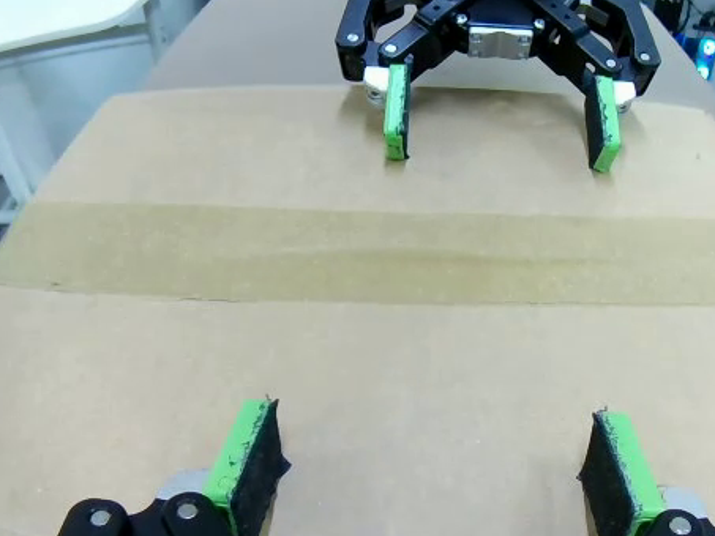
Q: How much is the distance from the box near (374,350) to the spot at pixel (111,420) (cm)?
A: 8.4 cm
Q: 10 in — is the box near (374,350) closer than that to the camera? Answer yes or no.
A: yes
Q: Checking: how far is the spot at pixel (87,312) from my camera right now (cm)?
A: 19.0 cm
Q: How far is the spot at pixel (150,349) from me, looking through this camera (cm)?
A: 17.7 cm
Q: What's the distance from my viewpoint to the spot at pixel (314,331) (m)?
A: 0.179 m
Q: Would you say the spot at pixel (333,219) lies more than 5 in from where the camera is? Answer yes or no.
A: yes
